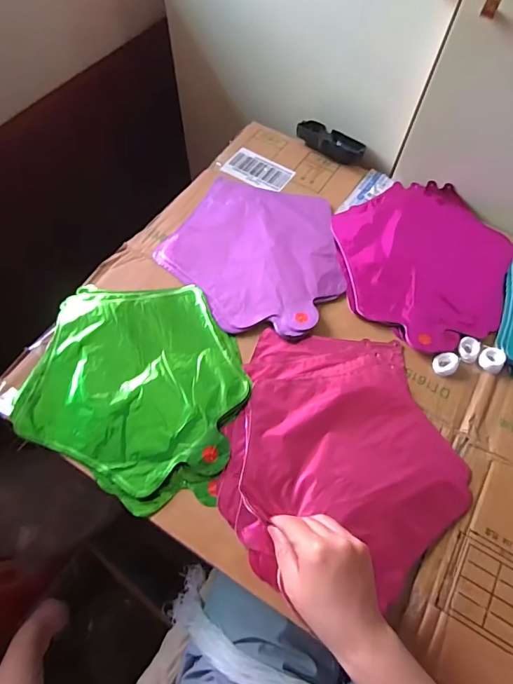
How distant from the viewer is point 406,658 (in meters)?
0.318

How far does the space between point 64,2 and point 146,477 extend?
0.862 m

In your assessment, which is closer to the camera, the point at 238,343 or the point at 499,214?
the point at 238,343

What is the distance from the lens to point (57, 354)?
0.484m

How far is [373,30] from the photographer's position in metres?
0.573

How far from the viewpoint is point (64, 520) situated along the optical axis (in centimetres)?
96.4

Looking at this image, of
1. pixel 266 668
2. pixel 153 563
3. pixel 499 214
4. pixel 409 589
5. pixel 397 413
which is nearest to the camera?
pixel 409 589

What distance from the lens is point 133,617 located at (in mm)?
982

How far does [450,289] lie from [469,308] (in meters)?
0.034

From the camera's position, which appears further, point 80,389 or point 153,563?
point 153,563

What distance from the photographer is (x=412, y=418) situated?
0.456m

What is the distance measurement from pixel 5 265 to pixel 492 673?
1.272 metres

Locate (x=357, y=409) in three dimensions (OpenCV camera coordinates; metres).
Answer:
(0.112, 0.075, 0.457)

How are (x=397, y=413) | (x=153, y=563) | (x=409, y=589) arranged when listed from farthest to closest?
1. (x=153, y=563)
2. (x=397, y=413)
3. (x=409, y=589)

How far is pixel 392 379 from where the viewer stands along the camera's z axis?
1.574 ft

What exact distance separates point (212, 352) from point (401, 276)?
27.0 centimetres

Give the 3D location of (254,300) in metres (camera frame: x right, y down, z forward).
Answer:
(-0.003, -0.052, 0.518)

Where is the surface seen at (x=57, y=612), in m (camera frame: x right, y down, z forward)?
(-0.294, 0.399, 0.612)

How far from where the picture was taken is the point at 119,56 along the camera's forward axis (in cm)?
82.1

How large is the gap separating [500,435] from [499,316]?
15.7 centimetres

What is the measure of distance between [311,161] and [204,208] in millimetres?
196

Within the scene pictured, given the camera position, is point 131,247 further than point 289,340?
Yes

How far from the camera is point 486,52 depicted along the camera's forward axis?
467 millimetres
